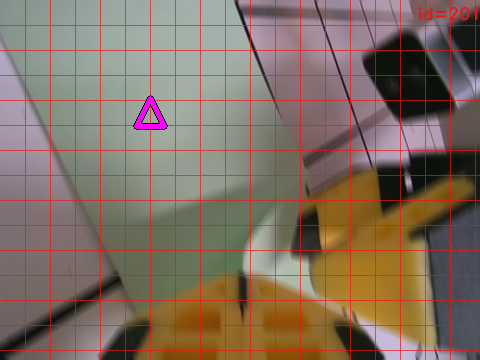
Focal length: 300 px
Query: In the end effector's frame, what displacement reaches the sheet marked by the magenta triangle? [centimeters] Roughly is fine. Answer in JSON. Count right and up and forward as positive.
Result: {"right_cm": -4, "up_cm": 4, "forward_cm": 6}
